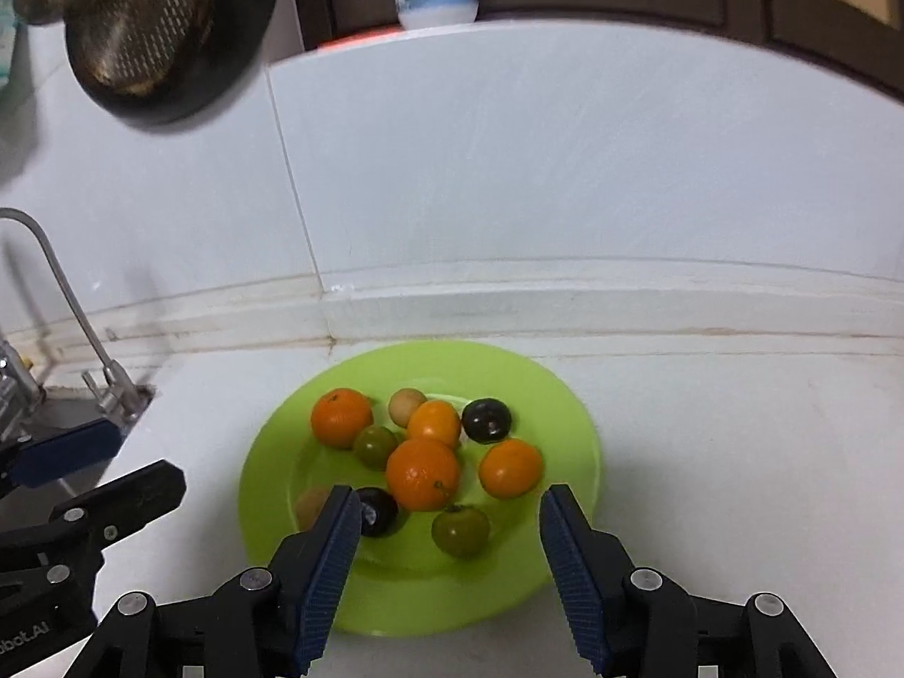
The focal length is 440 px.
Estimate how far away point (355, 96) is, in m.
0.264
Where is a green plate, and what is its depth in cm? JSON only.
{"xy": [405, 589], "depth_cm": 20.0}
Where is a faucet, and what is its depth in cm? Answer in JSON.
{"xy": [123, 396], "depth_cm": 35.6}
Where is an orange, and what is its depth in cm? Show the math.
Pixel: (421, 473)
Edge pixels: (385, 474), (460, 474)
Span in pixels = 460 - 385 = 75 px
True span: about 4.0 cm
Distance from the camera = focal length * true span / span in pixels = 440 * 4.0 / 75 = 23.5 cm
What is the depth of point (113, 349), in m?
0.433
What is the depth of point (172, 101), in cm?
24.0
